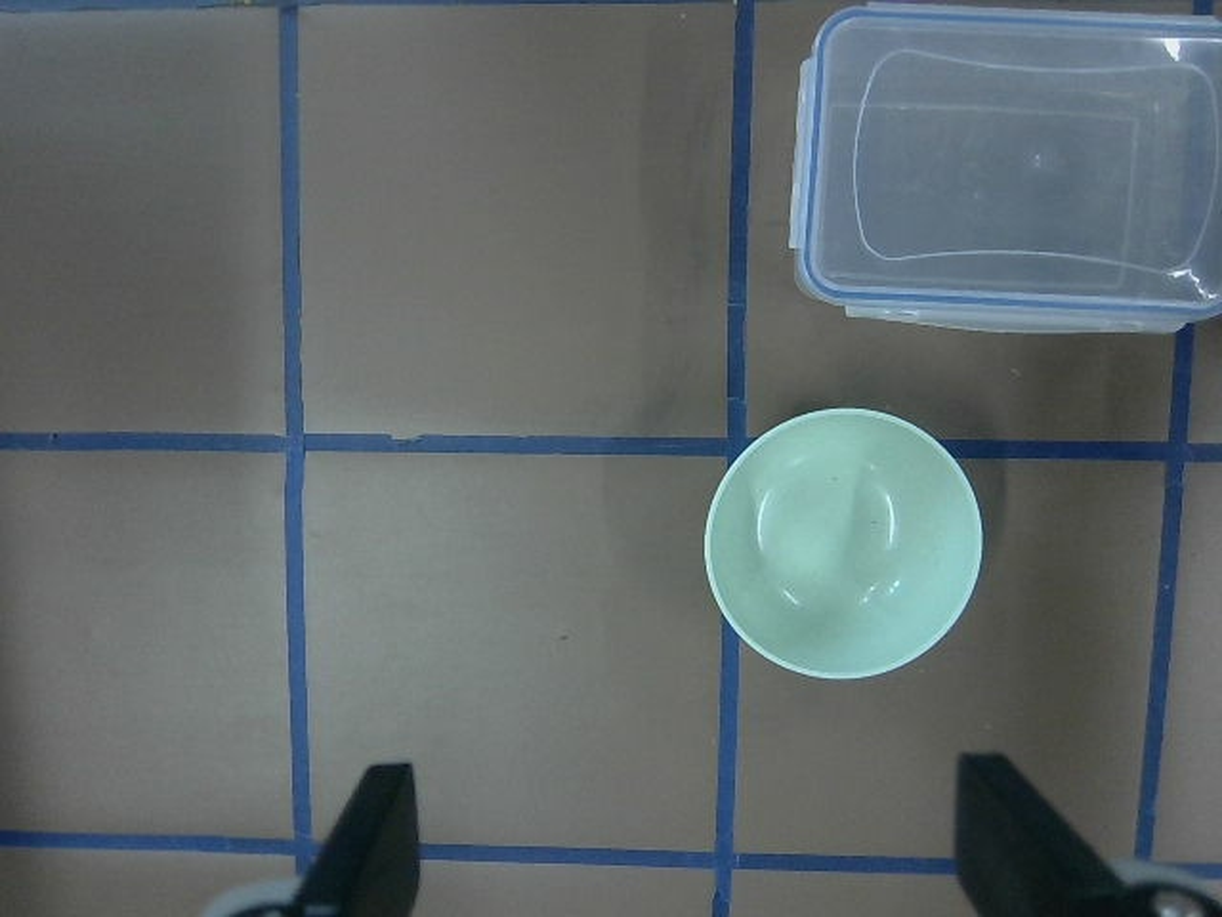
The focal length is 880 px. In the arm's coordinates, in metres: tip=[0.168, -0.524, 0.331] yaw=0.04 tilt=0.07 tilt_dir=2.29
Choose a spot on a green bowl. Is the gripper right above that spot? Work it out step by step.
Green bowl: at (842, 533)
Where the gripper would land: (666, 541)
Offset right in the image ≈ 0.095 m
Offset up in the image ≈ 0.003 m
Image right, in the arm's axes = (cos(yaw), sin(yaw)) = (cos(0.04), sin(0.04)) = (0.999, 0.040)
Image up, in the arm's axes = (-sin(yaw), cos(yaw)) = (-0.040, 0.999)
Move = offset right × image right + offset up × image up = 0.095 × (0.999, 0.040) + 0.003 × (-0.040, 0.999) = (0.095, 0.007) m
Target = tip + move = (0.168, -0.524) + (0.095, 0.007) = (0.263, -0.517) m
Distance to move = √(0.095² + 0.007²) = 0.095 m
Lined up (within 0.02 m)? 0.095 ≥ 0.02, so no
